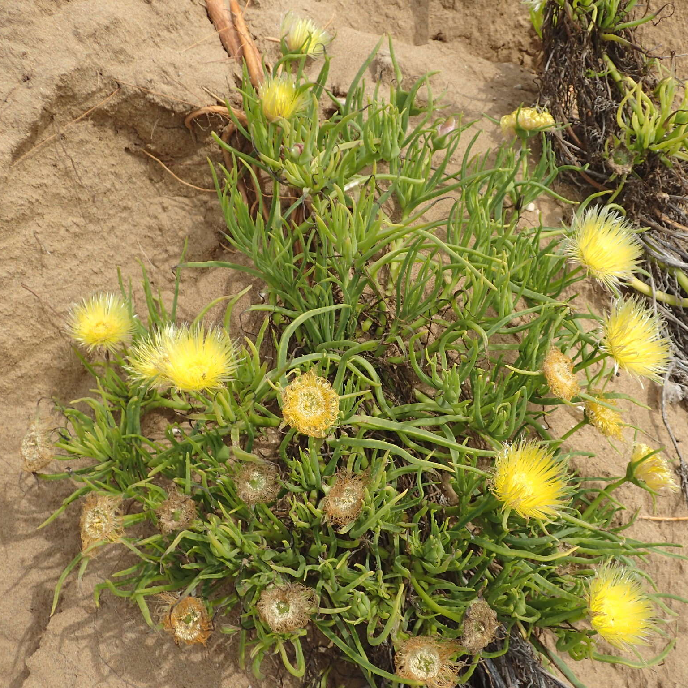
A gripper closing on the dried seed capsule at pixel <310, 405> needs an opening of about 2 inches.
The range from the camera to the dried seed capsule at pixel <310, 405> is 23 inches.
The yellow flower at pixel <618, 607> lies at roughly 24 inches from the camera.
